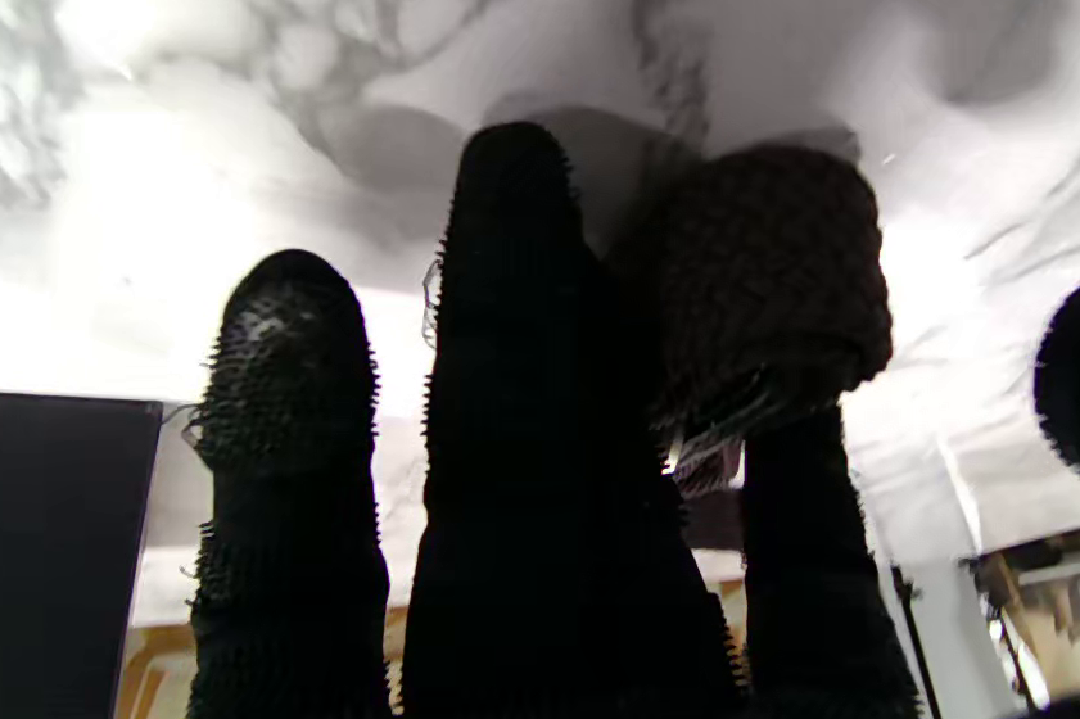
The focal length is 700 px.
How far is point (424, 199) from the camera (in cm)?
12.1
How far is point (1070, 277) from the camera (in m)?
0.196
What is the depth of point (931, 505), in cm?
50.8
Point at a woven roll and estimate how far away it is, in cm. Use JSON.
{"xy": [764, 272], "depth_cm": 10.5}
